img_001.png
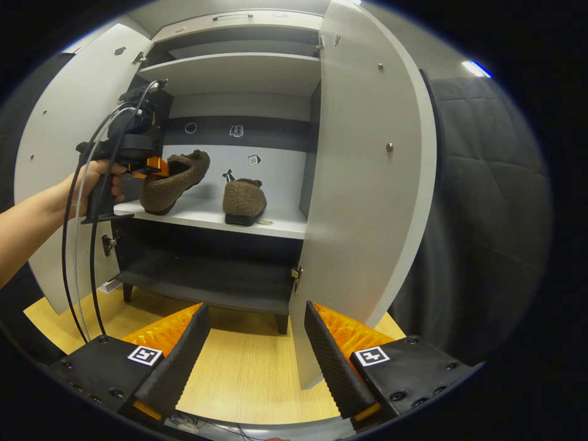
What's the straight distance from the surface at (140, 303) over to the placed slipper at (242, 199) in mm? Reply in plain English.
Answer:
The distance separating the surface at (140, 303) and the placed slipper at (242, 199) is roughly 460 mm.
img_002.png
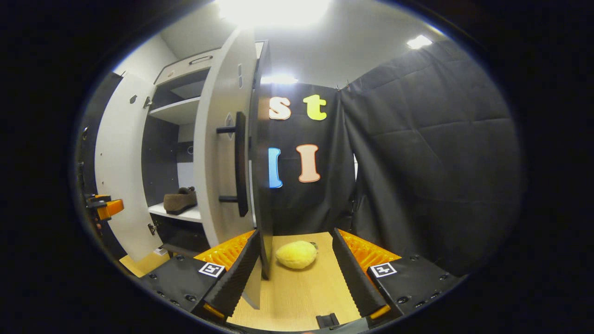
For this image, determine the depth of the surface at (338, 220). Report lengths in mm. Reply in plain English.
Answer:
The camera's distance to the surface at (338, 220) comes out to 1035 mm.
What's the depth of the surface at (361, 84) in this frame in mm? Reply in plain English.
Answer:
Relative to the camera, the surface at (361, 84) sits at a depth of 831 mm.
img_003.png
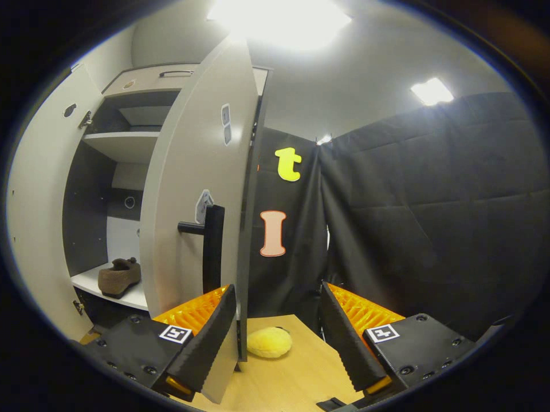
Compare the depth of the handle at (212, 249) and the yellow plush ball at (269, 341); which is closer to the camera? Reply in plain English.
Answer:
The nearer to the camera, of the handle at (212, 249) and the yellow plush ball at (269, 341), is the handle.
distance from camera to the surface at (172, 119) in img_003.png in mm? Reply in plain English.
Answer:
Looking through the camera, the surface at (172, 119) in img_003.png is about 126 mm away.
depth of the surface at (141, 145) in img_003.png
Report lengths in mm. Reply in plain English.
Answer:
The depth of the surface at (141, 145) in img_003.png is 401 mm.
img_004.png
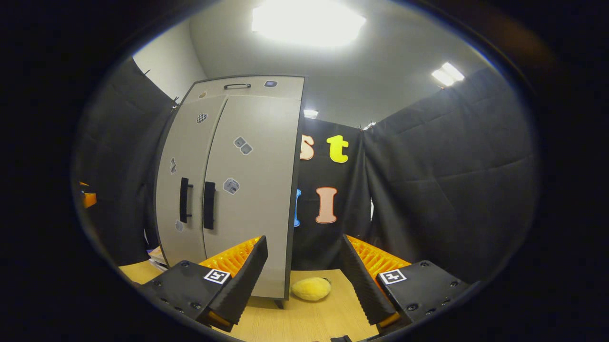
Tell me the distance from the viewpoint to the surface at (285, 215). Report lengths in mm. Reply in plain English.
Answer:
The depth of the surface at (285, 215) is 370 mm.
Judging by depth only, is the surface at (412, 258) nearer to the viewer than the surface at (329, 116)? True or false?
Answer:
True
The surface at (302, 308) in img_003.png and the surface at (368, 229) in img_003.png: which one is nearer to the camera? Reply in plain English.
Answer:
In the comparison between the surface at (302, 308) in img_003.png and the surface at (368, 229) in img_003.png, the closer to the camera is the surface at (368, 229) in img_003.png.
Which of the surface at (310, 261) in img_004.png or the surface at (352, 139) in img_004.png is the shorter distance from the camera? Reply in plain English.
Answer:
Looking at the surface at (310, 261) in img_004.png and the surface at (352, 139) in img_004.png, the camera sits closer to the surface at (310, 261) in img_004.png.
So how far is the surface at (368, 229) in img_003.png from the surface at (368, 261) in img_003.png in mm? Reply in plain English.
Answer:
Measured point to point, the surface at (368, 229) in img_003.png and the surface at (368, 261) in img_003.png are 186 mm apart.
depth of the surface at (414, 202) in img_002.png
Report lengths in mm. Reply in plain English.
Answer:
The estimated depth of the surface at (414, 202) in img_002.png from the camera is 535 mm.
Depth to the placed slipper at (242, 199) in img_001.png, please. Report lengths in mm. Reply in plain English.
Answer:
The photo places the placed slipper at (242, 199) in img_001.png at a depth of 337 mm.
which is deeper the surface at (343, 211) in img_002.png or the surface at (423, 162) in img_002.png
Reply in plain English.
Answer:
Measured from the camera, the farther of the surface at (343, 211) in img_002.png and the surface at (423, 162) in img_002.png is the surface at (343, 211) in img_002.png.
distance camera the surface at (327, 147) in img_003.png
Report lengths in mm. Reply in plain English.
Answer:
The z-distance from the camera to the surface at (327, 147) in img_003.png is 1178 mm.
